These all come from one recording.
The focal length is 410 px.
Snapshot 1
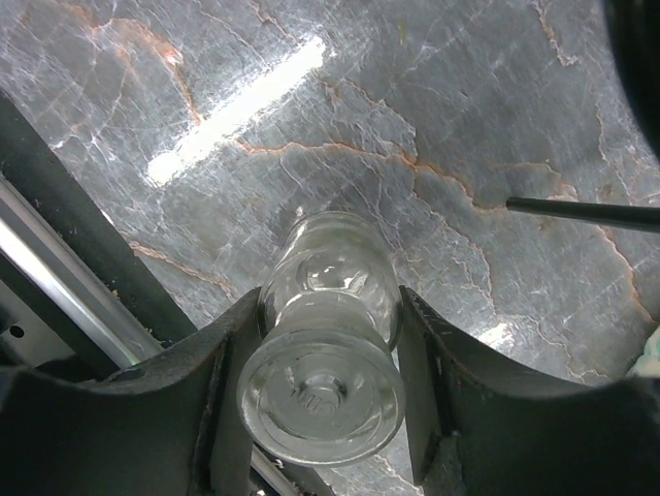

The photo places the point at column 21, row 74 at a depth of 15.1 cm.
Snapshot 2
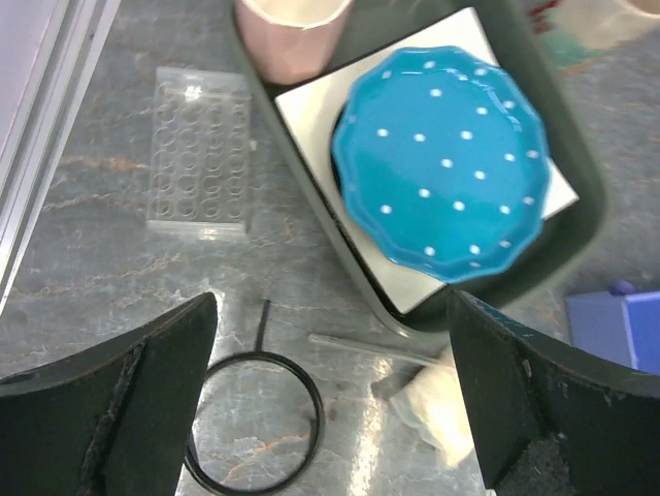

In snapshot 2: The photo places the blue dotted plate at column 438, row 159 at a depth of 34.4 cm.
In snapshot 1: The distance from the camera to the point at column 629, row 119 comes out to 15.3 cm.
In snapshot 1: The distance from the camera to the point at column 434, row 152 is 15.8 cm.
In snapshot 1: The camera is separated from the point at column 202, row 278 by 17.9 cm.
